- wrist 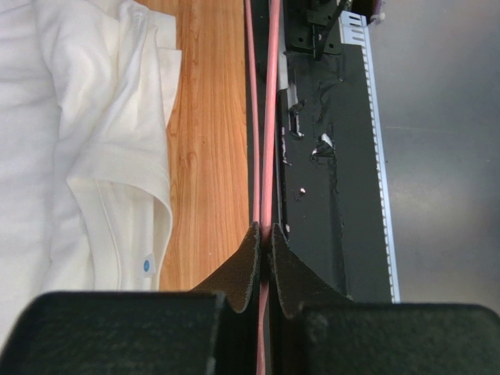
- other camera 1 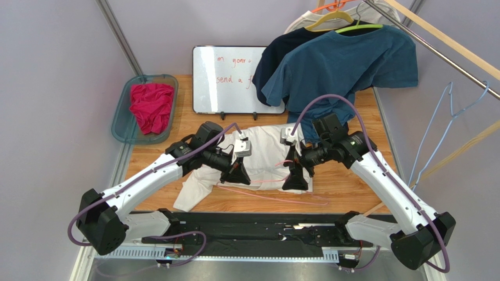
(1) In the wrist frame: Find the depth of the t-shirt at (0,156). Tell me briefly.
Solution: Approximately 0.261 m.
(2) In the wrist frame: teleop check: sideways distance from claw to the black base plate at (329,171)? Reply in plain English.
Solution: 0.067 m to the right to line up with the black base plate at (329,171).
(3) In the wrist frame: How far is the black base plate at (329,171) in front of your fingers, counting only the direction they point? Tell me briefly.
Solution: 0.173 m more.
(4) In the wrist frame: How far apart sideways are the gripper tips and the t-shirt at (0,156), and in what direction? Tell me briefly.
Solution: That's 0.209 m to the left.
